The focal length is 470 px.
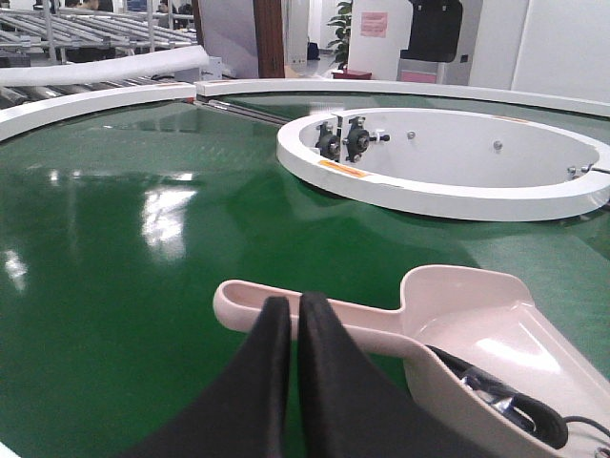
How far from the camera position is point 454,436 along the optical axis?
0.06 metres

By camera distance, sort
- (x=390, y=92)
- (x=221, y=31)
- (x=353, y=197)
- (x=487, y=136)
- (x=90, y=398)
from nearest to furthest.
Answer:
1. (x=90, y=398)
2. (x=353, y=197)
3. (x=487, y=136)
4. (x=390, y=92)
5. (x=221, y=31)

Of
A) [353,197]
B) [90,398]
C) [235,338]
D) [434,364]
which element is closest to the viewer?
[434,364]

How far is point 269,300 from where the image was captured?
109mm

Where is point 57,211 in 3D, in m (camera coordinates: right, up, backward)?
(-0.289, -0.004, -0.589)

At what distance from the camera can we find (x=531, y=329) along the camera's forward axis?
398mm

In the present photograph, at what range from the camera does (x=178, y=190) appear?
2.206 feet

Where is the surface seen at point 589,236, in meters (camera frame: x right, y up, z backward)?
(0.368, -0.035, -0.582)

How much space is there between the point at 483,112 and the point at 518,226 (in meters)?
0.90

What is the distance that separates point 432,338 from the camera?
38.5 centimetres

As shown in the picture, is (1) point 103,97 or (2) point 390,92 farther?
(2) point 390,92

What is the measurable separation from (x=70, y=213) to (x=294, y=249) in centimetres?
28.6

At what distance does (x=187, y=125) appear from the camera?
1.05 metres

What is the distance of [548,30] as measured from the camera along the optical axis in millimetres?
3231

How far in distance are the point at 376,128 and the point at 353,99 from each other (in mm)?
419

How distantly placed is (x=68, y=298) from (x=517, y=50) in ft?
12.16

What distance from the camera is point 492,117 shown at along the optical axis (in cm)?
108.9

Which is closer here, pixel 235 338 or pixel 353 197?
pixel 235 338

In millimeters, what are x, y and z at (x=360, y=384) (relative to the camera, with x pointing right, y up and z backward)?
(11, -29, -77)

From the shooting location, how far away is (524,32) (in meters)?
3.34

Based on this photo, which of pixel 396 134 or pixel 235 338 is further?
pixel 396 134

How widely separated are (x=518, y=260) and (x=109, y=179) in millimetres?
559

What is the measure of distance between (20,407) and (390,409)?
12.41 inches
